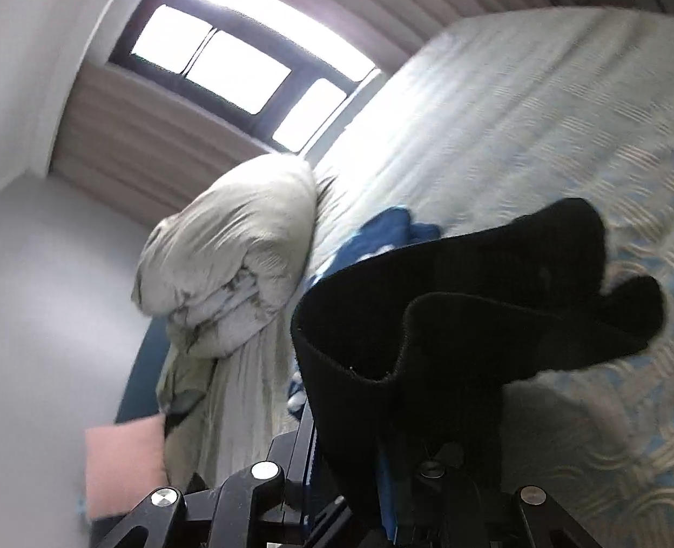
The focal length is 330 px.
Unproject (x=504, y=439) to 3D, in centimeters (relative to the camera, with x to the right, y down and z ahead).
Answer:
(13.5, 12.9, 21.8)

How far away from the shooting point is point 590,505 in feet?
0.418

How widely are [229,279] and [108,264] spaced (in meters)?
1.373

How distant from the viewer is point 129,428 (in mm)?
994

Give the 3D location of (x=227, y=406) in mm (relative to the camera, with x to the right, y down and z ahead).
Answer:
(-315, 366, 855)

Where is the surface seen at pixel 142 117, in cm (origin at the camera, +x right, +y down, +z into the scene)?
(-121.4, -102.7, 167.1)

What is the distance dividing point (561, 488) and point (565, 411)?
0.194 feet

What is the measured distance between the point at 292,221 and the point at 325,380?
78.5 centimetres

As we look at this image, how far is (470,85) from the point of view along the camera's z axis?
618 mm

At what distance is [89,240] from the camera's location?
5.464ft

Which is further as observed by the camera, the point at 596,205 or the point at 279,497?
the point at 596,205

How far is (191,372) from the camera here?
3.589 ft

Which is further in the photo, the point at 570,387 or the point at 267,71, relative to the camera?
the point at 267,71

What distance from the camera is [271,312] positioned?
891 mm

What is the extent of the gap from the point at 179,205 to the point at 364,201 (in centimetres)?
178.3

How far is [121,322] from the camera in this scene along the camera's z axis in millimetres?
1518

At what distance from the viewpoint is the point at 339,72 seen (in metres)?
1.957

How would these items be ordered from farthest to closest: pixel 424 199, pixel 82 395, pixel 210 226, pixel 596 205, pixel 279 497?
pixel 82 395 → pixel 210 226 → pixel 424 199 → pixel 596 205 → pixel 279 497

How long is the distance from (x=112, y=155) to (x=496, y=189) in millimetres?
2286

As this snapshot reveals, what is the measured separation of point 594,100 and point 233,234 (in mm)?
796

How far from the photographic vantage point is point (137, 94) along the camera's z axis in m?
1.576

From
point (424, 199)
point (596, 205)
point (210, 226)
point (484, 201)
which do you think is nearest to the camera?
point (596, 205)

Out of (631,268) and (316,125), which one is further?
(316,125)
